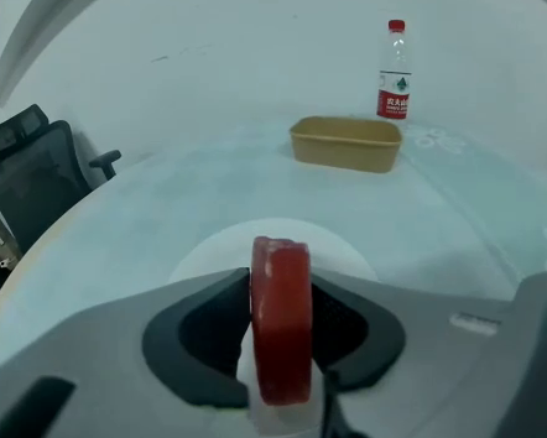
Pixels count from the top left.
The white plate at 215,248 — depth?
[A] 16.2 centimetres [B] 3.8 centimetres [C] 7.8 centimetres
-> A
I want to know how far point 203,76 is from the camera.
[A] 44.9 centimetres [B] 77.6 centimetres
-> A
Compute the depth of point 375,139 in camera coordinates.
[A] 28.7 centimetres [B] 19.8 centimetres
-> A
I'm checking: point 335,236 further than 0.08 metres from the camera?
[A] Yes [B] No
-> A
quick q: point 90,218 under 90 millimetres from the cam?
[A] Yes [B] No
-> B
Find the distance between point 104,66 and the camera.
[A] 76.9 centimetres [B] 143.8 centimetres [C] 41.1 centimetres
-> C
